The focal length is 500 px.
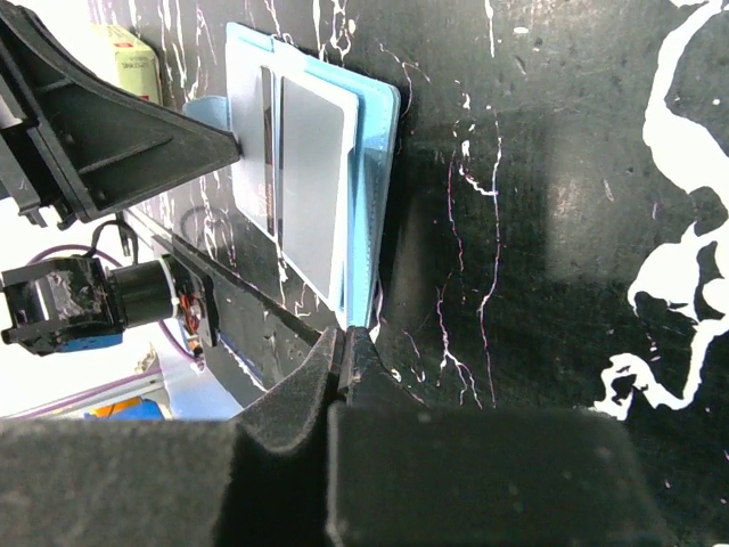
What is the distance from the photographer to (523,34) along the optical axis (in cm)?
12.8

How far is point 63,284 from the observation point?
16.77 inches

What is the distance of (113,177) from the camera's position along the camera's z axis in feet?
0.82

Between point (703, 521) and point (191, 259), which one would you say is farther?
point (191, 259)

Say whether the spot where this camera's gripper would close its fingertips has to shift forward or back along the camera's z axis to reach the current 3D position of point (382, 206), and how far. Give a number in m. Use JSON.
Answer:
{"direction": "forward", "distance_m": 0.038}

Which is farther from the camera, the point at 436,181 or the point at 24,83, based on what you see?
the point at 24,83

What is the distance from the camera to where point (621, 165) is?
0.11m

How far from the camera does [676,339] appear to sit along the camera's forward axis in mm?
112

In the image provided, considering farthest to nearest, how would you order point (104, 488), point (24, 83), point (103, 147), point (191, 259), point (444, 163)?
point (191, 259)
point (103, 147)
point (24, 83)
point (444, 163)
point (104, 488)

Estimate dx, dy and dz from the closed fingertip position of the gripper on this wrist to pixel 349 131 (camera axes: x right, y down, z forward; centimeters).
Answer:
(0.0, -7.0, 3.0)

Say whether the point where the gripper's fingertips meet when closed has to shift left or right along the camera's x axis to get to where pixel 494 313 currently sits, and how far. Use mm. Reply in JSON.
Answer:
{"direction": "right", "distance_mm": 48}

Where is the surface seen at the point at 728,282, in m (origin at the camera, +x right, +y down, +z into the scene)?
(0.076, 0.002, 0.101)

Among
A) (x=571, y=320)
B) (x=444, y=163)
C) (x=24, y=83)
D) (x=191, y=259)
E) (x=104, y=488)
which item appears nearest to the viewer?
(x=104, y=488)

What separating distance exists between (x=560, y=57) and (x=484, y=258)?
6.1 centimetres

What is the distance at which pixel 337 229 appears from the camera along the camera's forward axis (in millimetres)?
201

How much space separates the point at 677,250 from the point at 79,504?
118mm

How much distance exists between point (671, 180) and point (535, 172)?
3.5 centimetres

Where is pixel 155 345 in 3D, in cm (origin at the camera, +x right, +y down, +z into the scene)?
(-33.4, 11.6, 79.0)

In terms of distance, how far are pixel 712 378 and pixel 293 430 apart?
0.10 m

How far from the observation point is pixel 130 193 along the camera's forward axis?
258 mm

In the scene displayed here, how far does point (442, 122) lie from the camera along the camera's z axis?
0.16 metres

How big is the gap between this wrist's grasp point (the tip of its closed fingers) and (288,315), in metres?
0.17

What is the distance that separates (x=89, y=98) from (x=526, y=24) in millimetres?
205

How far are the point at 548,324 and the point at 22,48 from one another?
24.7 centimetres

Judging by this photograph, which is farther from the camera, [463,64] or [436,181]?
[436,181]

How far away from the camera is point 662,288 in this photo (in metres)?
0.11

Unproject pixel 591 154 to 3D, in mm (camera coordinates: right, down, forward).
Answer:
(55, -29, 119)
